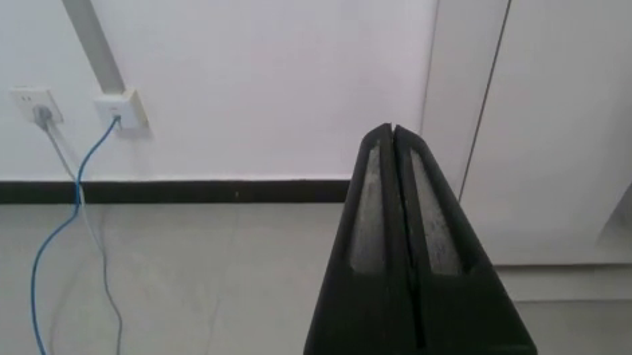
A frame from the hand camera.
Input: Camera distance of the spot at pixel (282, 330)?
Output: 70.8 centimetres
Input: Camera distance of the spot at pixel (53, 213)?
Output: 86.4 centimetres
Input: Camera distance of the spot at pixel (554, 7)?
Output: 35.7 centimetres
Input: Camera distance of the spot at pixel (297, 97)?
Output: 70.7 centimetres
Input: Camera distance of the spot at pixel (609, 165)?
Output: 48.8 centimetres
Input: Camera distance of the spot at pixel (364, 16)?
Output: 61.2 centimetres
